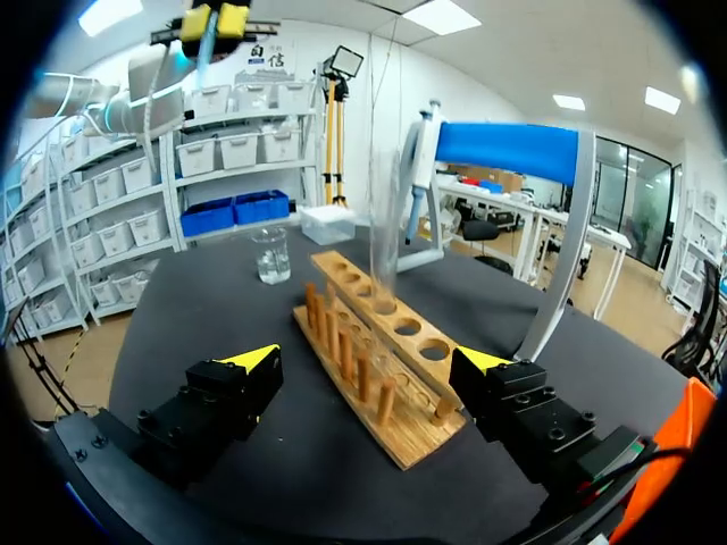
### Need to know the nearer one: point 170,203 or point 545,349.
It's point 545,349.

### Need to know the nearer one: point 536,352 or point 384,69.
It's point 536,352.

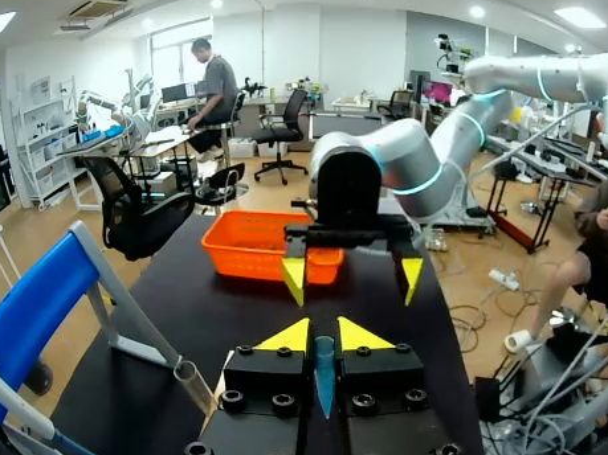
### Need to know the nearer one: point 139,422 or point 289,102.
It's point 139,422.

### Need to know the nearer one: point 498,267 or point 311,17.
It's point 498,267.

